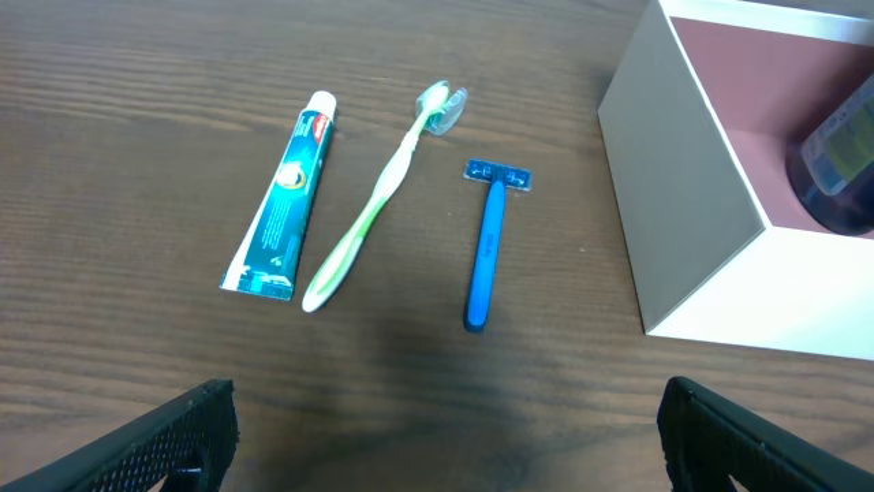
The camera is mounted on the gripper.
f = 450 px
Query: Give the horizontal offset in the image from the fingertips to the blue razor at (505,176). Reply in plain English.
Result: Measured sideways from the fingers, the position of the blue razor at (505,176) is 0.042m to the right.
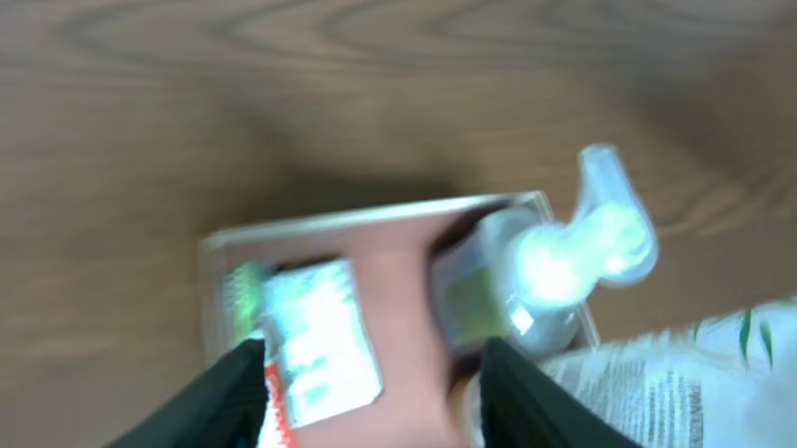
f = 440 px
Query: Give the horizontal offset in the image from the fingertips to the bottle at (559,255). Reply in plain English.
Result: Measured sideways from the fingers, the position of the bottle at (559,255) is 0.089m to the right.
